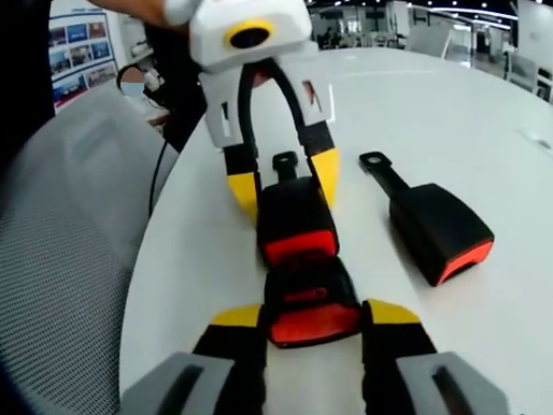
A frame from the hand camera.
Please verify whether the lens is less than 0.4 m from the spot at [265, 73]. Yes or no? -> Yes
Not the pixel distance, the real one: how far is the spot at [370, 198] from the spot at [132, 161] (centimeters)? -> The segment joining the spot at [370, 198] and the spot at [132, 161] has a length of 30.7 cm.
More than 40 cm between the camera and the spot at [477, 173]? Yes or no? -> No
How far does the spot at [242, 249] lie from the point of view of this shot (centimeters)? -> The camera is separated from the spot at [242, 249] by 17.5 cm.
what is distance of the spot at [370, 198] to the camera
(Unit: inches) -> The spot at [370, 198] sits 7.2 in from the camera.
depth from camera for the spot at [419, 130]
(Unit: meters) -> Seen from the camera, the spot at [419, 130] lies at a depth of 0.251 m.
